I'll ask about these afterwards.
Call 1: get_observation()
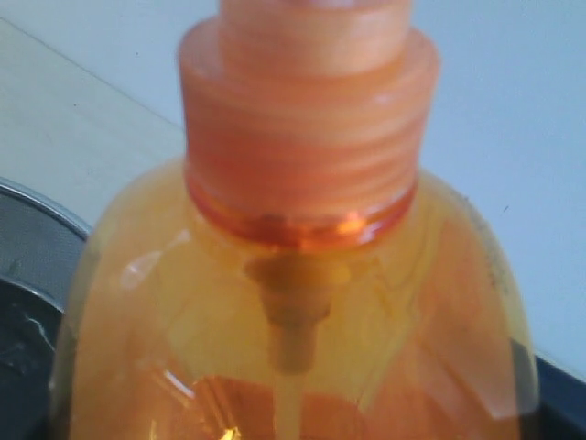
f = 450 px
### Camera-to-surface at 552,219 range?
34 cm.

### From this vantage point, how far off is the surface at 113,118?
41 cm.

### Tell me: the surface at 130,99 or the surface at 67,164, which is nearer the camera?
The surface at 67,164.

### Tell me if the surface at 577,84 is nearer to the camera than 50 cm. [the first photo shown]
Yes.

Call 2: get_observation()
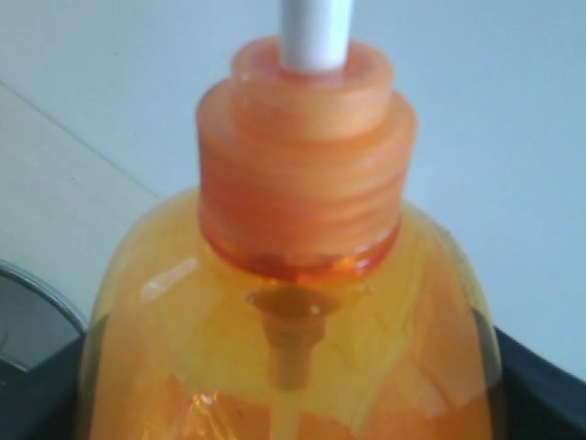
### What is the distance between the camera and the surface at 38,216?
39 cm.

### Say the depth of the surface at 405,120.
38 cm.

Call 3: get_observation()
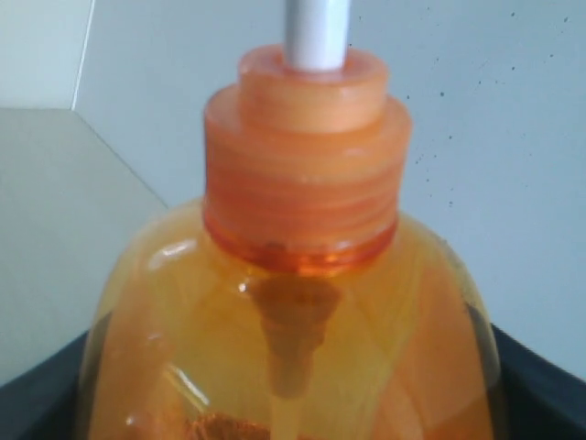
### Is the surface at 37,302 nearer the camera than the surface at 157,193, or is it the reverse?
The surface at 37,302.

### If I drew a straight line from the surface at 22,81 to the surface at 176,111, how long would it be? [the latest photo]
31 cm.

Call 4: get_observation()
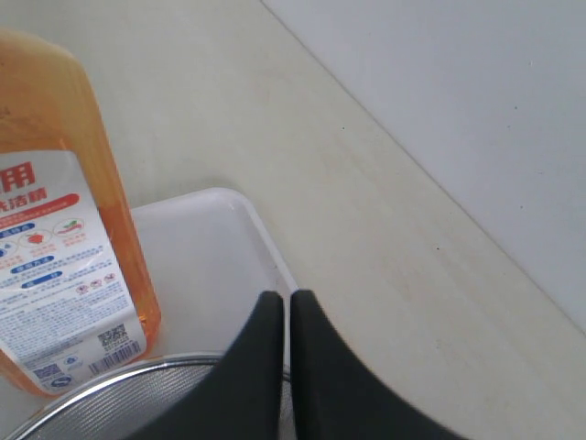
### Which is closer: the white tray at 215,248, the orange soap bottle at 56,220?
The orange soap bottle.

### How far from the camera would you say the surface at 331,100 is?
52 cm.

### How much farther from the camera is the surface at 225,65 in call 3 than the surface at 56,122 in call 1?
24 cm.

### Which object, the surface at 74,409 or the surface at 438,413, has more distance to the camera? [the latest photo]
The surface at 438,413.

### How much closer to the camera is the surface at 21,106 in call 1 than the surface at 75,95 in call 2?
11 cm.

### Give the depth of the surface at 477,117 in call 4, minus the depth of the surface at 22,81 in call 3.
-40 cm.

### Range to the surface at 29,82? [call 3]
79 cm.

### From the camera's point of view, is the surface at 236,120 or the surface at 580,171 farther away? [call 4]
The surface at 236,120.

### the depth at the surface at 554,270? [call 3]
39 cm.

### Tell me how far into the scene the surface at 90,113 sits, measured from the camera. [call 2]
48 cm.

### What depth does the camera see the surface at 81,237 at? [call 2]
40 cm.

